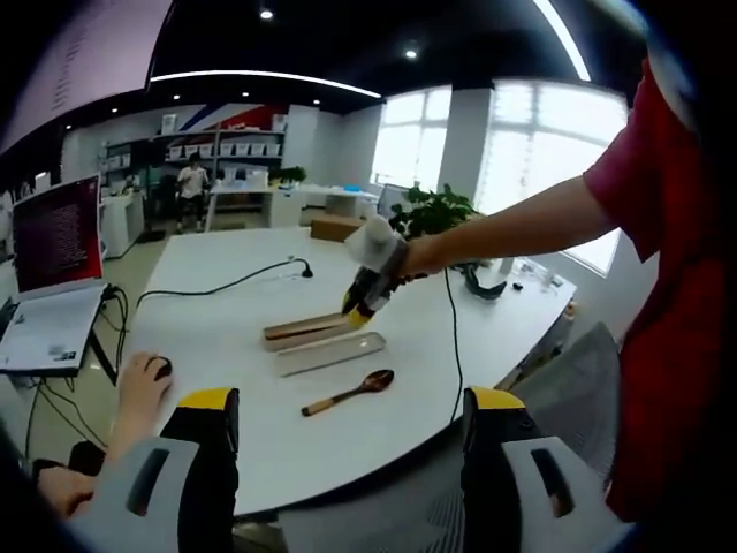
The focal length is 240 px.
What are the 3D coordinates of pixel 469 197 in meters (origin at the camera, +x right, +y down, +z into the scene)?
(1.378, -1.053, 2.782)

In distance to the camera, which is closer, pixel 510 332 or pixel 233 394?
pixel 233 394

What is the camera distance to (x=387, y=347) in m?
0.52

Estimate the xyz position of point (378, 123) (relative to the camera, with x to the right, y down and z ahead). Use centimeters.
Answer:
(35.0, -324.6, 433.1)

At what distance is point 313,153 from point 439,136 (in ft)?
11.08

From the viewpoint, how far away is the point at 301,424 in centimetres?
31.6

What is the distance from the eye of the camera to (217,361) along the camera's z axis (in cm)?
38.7

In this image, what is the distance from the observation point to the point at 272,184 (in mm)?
3224

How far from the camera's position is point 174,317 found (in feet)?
1.50

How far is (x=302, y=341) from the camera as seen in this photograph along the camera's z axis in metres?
0.48

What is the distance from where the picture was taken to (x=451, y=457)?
29.1 centimetres

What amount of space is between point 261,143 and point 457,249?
5.87 metres

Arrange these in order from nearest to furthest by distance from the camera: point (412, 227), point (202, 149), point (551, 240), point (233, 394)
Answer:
point (233, 394) < point (551, 240) < point (412, 227) < point (202, 149)

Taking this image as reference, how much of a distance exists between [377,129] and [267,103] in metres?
2.83

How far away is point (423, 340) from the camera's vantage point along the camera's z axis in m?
0.56

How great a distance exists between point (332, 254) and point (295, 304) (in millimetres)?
422

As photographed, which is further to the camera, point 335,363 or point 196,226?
point 196,226
